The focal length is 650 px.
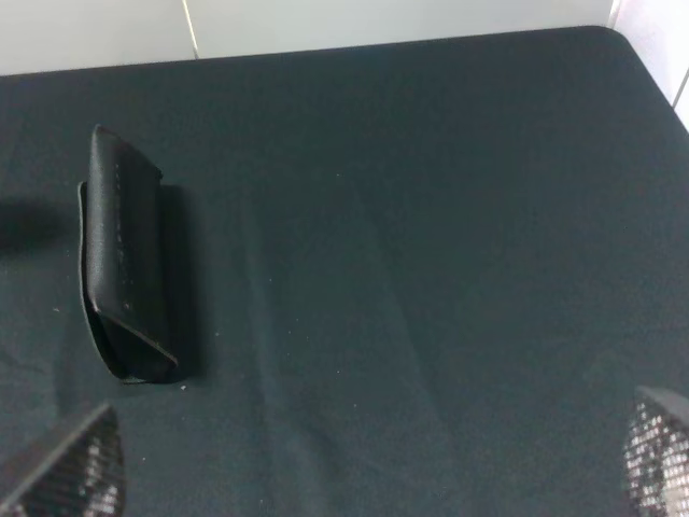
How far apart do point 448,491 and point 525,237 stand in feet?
0.660

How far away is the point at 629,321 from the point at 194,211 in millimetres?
325

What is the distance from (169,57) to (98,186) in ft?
0.922

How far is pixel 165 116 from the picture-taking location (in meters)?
0.591

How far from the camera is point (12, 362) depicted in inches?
16.85

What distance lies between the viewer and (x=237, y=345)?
0.433 metres

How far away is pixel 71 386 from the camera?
1.366ft

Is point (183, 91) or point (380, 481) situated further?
point (183, 91)

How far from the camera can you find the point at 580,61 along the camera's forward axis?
0.623 metres

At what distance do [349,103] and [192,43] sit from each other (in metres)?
0.179

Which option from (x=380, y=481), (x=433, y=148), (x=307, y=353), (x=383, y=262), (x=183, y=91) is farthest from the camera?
(x=183, y=91)

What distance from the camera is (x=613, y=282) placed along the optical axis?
457mm

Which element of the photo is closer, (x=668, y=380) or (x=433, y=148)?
(x=668, y=380)

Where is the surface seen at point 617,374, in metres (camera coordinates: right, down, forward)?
(0.168, 0.072, 0.412)

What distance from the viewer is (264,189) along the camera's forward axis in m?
0.528

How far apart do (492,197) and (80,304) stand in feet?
1.029

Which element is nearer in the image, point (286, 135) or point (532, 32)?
point (286, 135)

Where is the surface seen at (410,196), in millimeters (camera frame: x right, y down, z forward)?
(50, -50, 517)

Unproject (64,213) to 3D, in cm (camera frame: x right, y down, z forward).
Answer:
(-22.0, -3.5, 51.4)

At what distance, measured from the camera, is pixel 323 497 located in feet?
1.211

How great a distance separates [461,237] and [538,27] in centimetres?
30.0

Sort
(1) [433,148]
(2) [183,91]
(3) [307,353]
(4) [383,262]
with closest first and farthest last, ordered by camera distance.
(3) [307,353]
(4) [383,262]
(1) [433,148]
(2) [183,91]

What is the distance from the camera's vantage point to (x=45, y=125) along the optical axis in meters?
0.585
